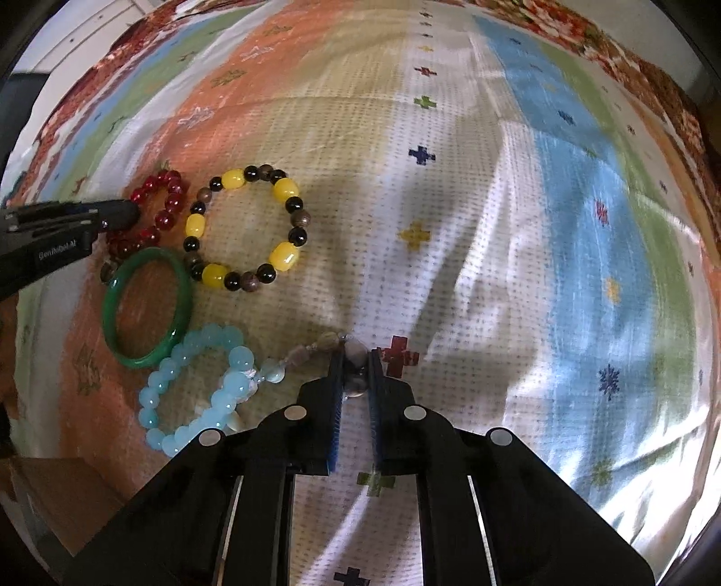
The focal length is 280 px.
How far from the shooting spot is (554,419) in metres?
0.10

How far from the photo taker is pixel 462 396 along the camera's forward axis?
4.27 inches

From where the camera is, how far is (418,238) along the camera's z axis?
0.13 m

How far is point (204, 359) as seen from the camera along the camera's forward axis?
0.12 metres

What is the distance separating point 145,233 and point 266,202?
8.6cm

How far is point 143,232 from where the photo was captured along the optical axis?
13.5 centimetres

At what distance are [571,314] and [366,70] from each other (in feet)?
0.77

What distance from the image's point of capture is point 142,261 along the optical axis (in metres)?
0.13

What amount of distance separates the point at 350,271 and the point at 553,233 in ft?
0.40

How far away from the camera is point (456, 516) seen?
39mm

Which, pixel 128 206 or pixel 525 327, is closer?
pixel 525 327

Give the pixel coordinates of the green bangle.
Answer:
(144, 306)

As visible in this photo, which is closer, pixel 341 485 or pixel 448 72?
pixel 341 485

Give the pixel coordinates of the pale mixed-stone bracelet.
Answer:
(316, 348)

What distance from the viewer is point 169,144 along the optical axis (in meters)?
0.16

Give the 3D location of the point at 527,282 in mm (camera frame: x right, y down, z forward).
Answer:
(87, -6, 124)

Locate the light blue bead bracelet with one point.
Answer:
[198, 383]

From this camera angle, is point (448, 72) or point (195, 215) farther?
point (448, 72)

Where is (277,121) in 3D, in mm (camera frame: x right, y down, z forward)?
(-57, -121, 159)

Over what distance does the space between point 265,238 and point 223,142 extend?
0.10 meters
